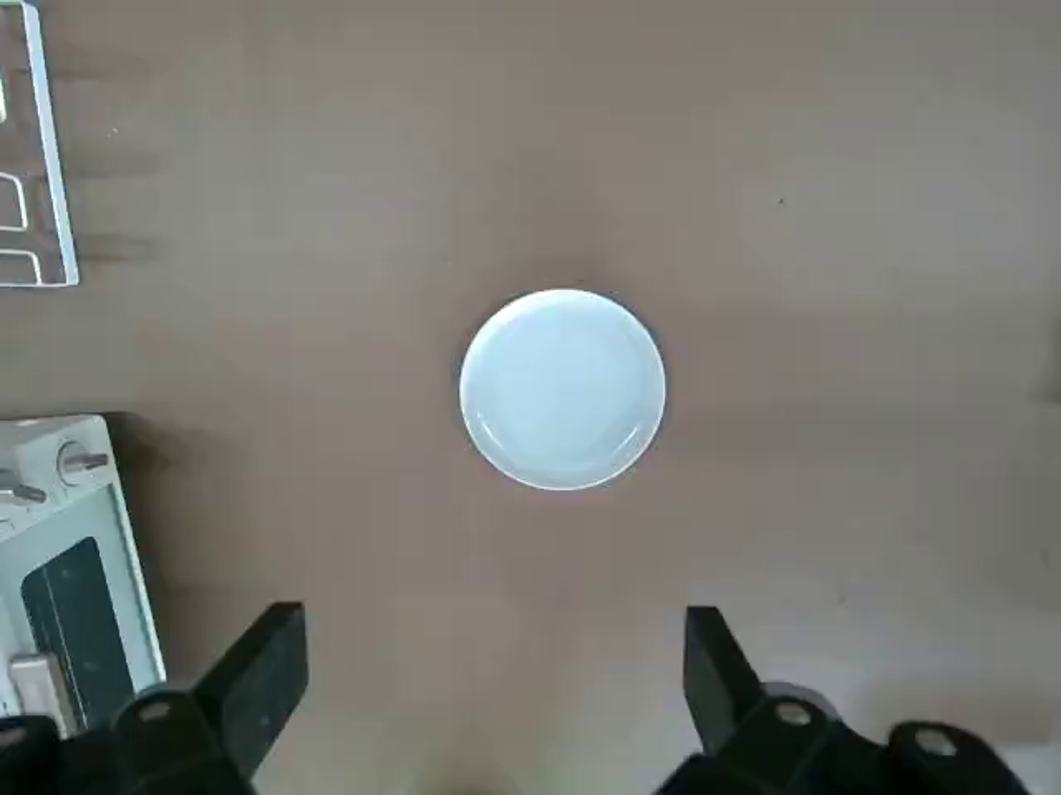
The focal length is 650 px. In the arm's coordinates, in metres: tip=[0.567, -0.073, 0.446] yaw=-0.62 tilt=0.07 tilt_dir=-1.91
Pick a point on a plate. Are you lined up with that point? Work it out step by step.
Plate: pixel (561, 371)
Where the gripper would land: (523, 369)
Error right in the image ≈ 0.035 m
Error up in the image ≈ -0.002 m
Image right, in the arm's axes = (cos(yaw), sin(yaw)) = (cos(-0.62), sin(-0.62)) = (0.814, -0.581)
Image up, in the arm's axes = (-sin(yaw), cos(yaw)) = (0.581, 0.814)
Move = error right × image right + error up × image up = 0.035 × (0.814, -0.581) + (-0.002) × (0.581, 0.814) = (0.027, -0.022) m
New position = tip + move = (0.567, -0.073) + (0.027, -0.022) = (0.594, -0.095) m
Length of the move = √(0.027² + (-0.022)²) = 0.035 m
Lined up (within 0.02 m)? 0.035 ≥ 0.02, so no
